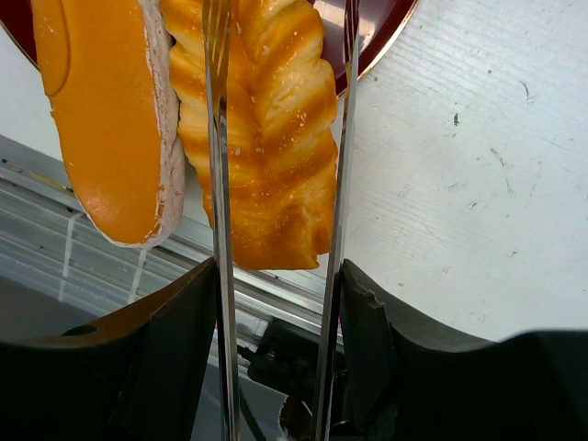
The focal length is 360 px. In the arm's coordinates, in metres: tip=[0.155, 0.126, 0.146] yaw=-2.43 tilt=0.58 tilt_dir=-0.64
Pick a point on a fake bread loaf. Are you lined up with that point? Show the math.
Fake bread loaf: at (103, 50)
Where the gripper would land: (297, 224)
Error right in the image ≈ -0.113 m
Error up in the image ≈ 0.094 m
Image right, in the arm's axes = (cos(yaw), sin(yaw)) = (cos(-2.43), sin(-2.43)) = (-0.757, -0.653)
Image up, in the arm's axes = (-sin(yaw), cos(yaw)) = (0.653, -0.757)
Move = error right · image right + error up · image up = -0.113 · (-0.757, -0.653) + 0.094 · (0.653, -0.757) = (0.147, 0.003) m
Goal = tip + move = (0.155, 0.126) + (0.147, 0.003) = (0.302, 0.129) m
Distance to move = √(0.147² + 0.003²) = 0.147 m
Lined up (within 0.02 m)? 0.147 ≥ 0.02, so no
